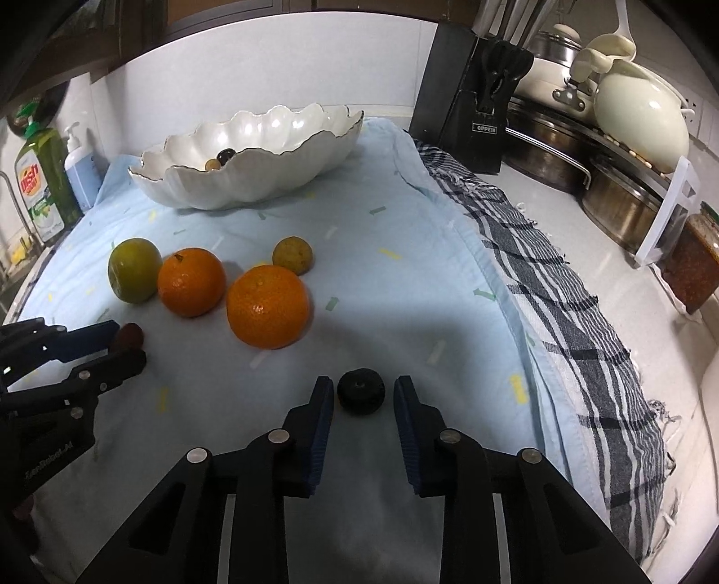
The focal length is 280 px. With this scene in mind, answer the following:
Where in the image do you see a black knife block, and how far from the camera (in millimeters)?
[470,99], 252 millimeters

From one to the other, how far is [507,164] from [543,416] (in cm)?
43.7

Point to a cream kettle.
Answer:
[642, 119]

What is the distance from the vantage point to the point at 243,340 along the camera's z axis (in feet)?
0.435

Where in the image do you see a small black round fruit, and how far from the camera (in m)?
(361, 388), 0.116 m

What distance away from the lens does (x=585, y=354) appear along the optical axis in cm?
13.7

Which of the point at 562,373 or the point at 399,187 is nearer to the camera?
the point at 562,373

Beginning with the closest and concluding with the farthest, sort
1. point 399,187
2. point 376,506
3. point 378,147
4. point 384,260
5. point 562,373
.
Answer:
point 376,506
point 562,373
point 384,260
point 399,187
point 378,147

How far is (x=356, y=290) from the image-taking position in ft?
0.540

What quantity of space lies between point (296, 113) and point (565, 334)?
1.425 feet

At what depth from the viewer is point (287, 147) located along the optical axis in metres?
0.335

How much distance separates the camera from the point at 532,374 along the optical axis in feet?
0.394

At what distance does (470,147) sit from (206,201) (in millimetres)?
319

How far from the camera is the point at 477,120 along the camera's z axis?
274 mm

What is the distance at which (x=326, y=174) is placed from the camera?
0.277m

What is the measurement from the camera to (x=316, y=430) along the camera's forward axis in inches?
3.22

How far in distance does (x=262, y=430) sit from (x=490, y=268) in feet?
0.518

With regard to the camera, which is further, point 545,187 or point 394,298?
point 545,187

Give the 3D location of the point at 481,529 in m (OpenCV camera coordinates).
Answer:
(0.024, 0.045, 0.040)

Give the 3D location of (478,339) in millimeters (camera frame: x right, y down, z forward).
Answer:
(62, 16, 140)
